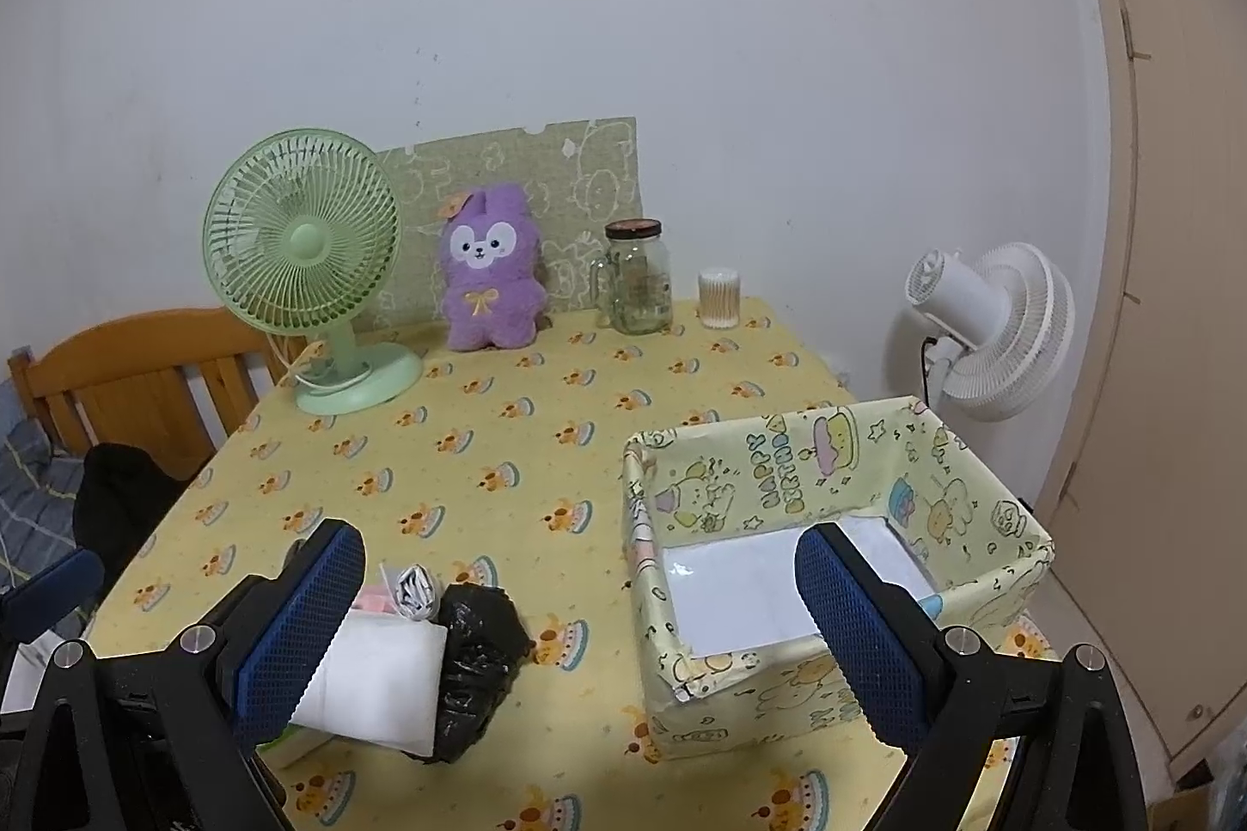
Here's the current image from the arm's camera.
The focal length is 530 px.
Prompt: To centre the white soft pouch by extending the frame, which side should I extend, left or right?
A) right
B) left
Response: B)

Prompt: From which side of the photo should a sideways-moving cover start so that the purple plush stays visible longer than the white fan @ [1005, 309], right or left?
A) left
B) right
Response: B)

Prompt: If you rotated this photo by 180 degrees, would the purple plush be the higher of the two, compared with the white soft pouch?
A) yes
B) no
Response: B)

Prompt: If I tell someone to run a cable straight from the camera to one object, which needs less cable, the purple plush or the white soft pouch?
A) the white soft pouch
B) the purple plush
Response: A)

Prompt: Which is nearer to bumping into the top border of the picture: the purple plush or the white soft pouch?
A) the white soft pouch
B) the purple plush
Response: B)

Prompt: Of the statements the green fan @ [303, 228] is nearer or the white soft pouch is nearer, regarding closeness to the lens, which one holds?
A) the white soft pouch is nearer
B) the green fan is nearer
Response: A)

